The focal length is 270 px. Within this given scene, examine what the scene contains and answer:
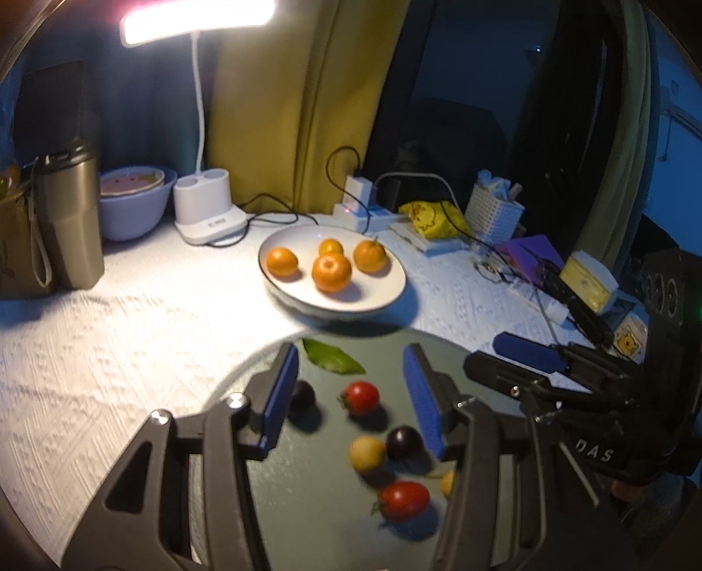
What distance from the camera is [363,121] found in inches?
14.75

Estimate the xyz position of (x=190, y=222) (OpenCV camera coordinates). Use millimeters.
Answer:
(-232, -90, 336)

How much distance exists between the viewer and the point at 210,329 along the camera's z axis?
8.93 inches

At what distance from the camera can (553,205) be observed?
82.2 centimetres

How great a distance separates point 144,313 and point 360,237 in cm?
29.7

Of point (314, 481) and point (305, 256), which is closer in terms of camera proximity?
point (314, 481)

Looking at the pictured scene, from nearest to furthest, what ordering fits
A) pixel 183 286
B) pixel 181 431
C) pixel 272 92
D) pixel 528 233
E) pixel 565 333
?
pixel 181 431 < pixel 183 286 < pixel 272 92 < pixel 565 333 < pixel 528 233

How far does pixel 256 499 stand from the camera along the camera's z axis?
4.83 inches

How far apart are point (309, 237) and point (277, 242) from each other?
51 mm

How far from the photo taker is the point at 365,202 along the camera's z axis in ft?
1.497

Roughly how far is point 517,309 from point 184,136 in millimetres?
567

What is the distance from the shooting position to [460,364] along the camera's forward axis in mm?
257

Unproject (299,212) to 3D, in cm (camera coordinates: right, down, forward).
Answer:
(-9.1, -13.2, 48.0)

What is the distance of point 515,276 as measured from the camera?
426 millimetres

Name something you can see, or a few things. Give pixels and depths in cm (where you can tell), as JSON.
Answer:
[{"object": "white bowl", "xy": [386, 294]}, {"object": "green leaf", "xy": [331, 356], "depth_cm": 23.3}, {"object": "lit desk lamp", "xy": [206, 215], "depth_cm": 35.2}, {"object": "dark green round plate", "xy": [316, 505], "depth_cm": 12.9}, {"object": "metal tumbler", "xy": [70, 220]}, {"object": "lilac bowl", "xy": [132, 202], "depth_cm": 23.8}]

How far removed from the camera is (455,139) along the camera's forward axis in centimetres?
56.5

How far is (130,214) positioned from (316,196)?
315 millimetres

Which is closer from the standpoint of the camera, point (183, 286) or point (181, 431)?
point (181, 431)
